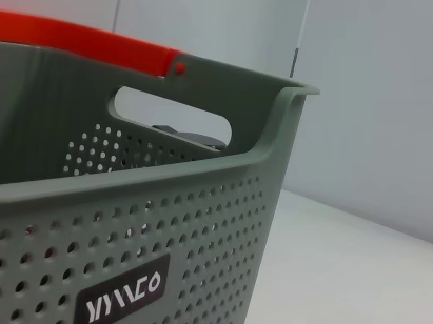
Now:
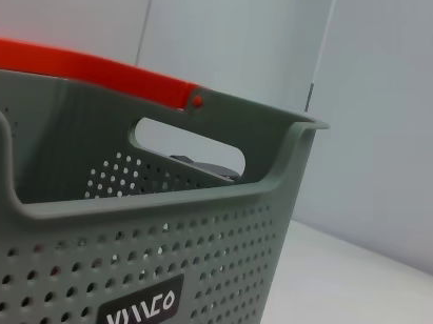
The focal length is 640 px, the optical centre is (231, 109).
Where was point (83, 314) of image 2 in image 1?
[60, 302]
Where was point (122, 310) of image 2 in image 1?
[104, 296]
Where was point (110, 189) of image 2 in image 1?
[90, 163]
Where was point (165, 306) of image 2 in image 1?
[151, 289]
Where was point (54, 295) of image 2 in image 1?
[26, 284]
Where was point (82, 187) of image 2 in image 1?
[60, 162]
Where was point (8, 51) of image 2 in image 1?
out of view
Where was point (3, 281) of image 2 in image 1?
out of view
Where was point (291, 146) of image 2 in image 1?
[281, 113]
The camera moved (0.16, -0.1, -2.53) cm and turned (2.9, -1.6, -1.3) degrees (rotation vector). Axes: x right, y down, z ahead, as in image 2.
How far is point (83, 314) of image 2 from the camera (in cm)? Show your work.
In image 1: (60, 302)
Lens distortion: small
Corrected for the turn = (60, 302) rotated by (-2.9, 1.6, 1.3) degrees = (72, 333)
Disparity in y = 333 - 314 = 19 px
Pixels from centre = 333 - 109 = 224 px
Depth = (focal length * move down - pixels from centre * move ahead) / disparity = (640 * (-0.1) - 224 * (-2.53)) / 19 = (-64 - (-566.72)) / 19 = 502.72 / 19 = 26.5 cm
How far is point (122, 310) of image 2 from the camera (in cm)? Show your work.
In image 1: (104, 296)
Lens distortion: small
Corrected for the turn = (104, 296) rotated by (-2.9, 1.6, 1.3) degrees = (116, 328)
Disparity in y = 328 - 310 = 18 px
Pixels from centre = 328 - 109 = 219 px
Depth = (focal length * move down - pixels from centre * move ahead) / disparity = (640 * (-0.1) - 219 * (-2.53)) / 18 = (-64 - (-554.07)) / 18 = 490.07 / 18 = 27.2 cm
